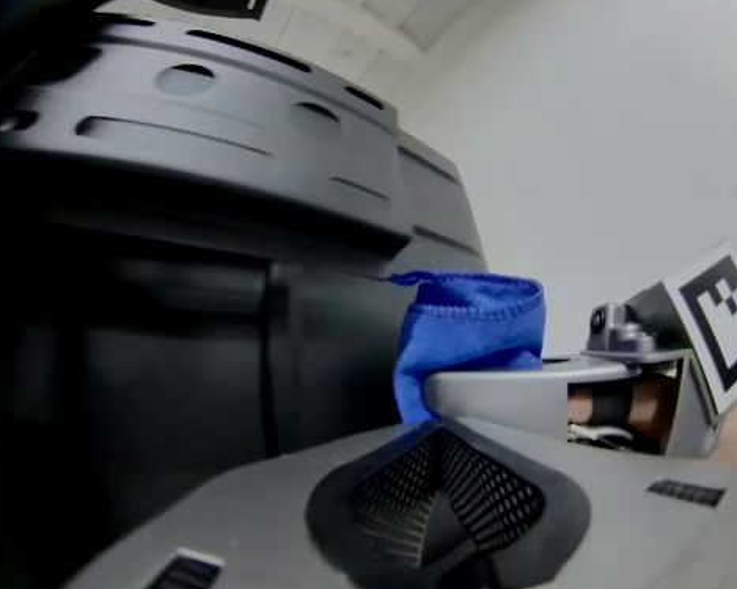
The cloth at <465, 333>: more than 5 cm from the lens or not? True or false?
true
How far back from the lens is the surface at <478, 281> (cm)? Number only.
11.7
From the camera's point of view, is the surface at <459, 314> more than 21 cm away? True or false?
false
